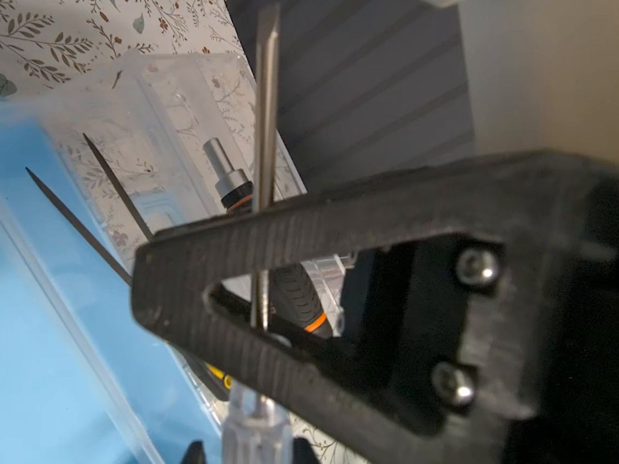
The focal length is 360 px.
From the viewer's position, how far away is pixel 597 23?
0.083 metres

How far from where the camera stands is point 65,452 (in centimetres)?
20.3

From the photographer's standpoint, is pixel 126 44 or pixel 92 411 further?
pixel 126 44

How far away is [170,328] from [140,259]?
0.60 inches

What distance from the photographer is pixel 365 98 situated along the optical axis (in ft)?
1.912

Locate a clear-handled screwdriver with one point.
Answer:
[266,125]

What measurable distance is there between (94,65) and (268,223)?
13.68 inches

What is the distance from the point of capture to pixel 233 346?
7.3 cm

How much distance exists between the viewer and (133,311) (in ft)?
0.237

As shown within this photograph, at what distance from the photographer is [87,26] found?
12.88 inches

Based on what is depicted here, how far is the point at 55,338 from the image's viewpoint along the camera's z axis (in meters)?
0.218

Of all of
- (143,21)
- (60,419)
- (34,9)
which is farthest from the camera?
(143,21)

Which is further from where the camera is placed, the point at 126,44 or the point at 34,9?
the point at 126,44

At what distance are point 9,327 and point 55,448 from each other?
77 millimetres

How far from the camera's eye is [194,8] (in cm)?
49.1

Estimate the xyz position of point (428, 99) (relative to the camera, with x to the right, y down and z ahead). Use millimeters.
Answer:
(157, -169, 550)

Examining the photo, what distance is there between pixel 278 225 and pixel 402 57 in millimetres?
548

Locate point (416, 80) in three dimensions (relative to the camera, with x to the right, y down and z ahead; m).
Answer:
(0.141, -0.195, 0.550)
